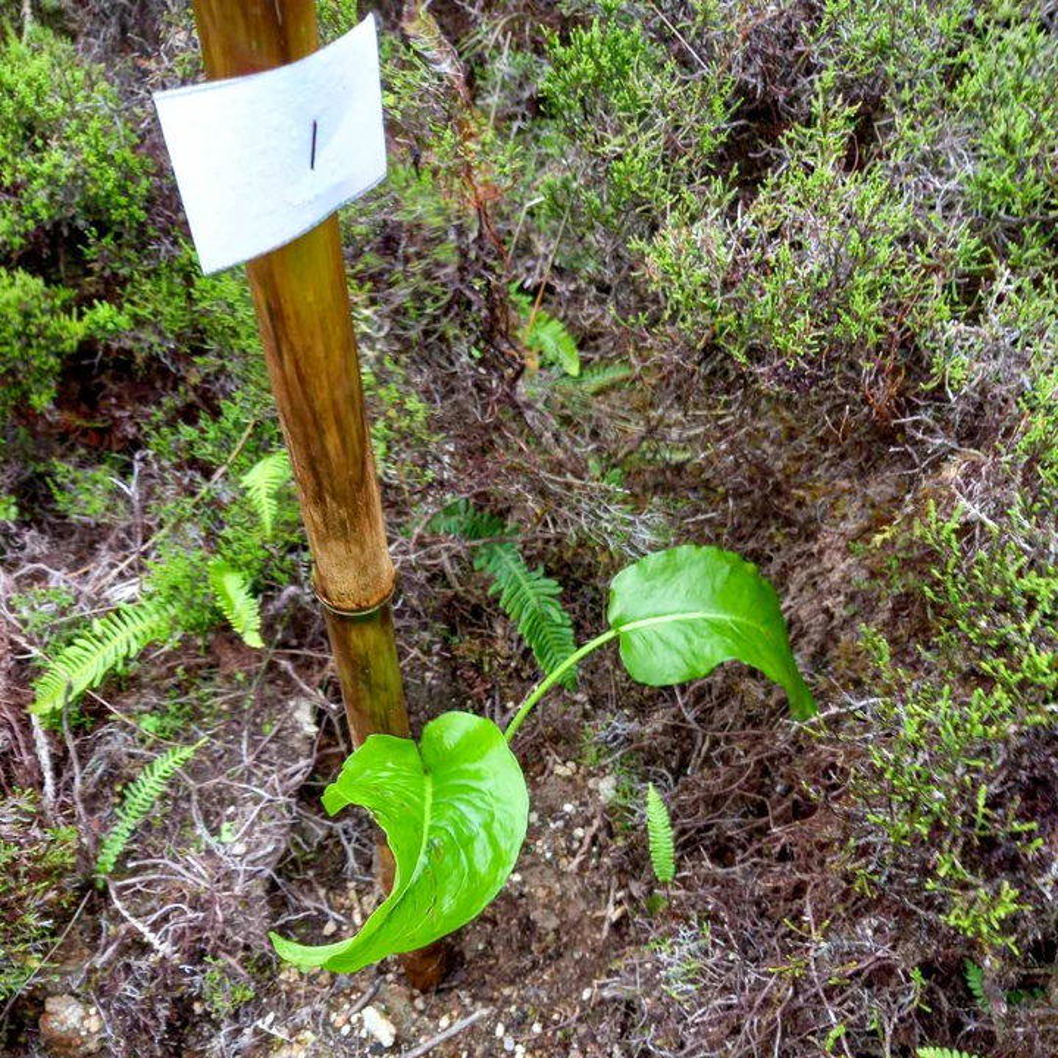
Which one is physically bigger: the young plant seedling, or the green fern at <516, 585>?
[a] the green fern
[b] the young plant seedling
b
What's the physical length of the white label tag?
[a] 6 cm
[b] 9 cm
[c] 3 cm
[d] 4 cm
b
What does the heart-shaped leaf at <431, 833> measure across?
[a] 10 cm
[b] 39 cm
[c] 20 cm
a
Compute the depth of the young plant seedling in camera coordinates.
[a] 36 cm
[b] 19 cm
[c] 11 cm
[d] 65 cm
d
